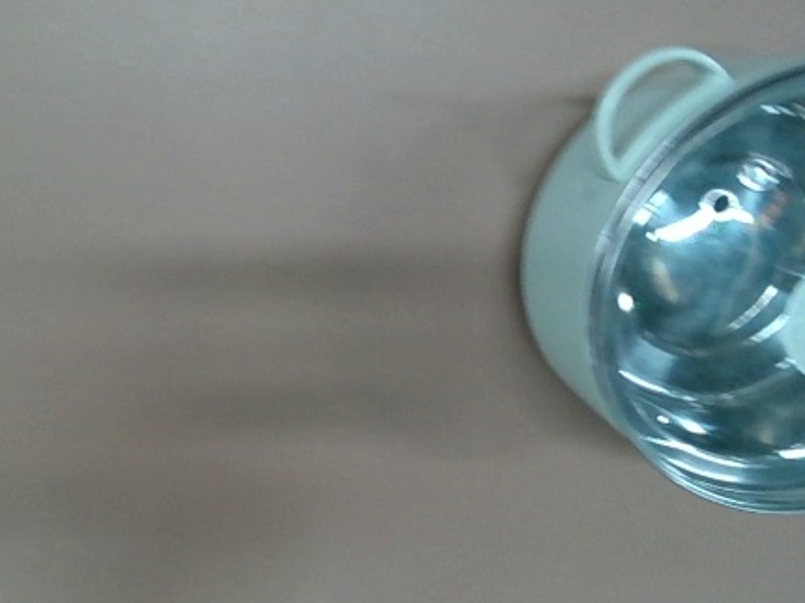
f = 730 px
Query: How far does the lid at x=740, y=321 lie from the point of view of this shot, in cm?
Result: Roughly 46 cm
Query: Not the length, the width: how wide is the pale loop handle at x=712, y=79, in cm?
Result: Roughly 4 cm
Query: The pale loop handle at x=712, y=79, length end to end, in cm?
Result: Roughly 7 cm
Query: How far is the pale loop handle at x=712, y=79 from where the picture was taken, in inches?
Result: Roughly 14 in
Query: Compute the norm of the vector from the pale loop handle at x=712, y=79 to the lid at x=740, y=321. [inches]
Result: Roughly 7 in
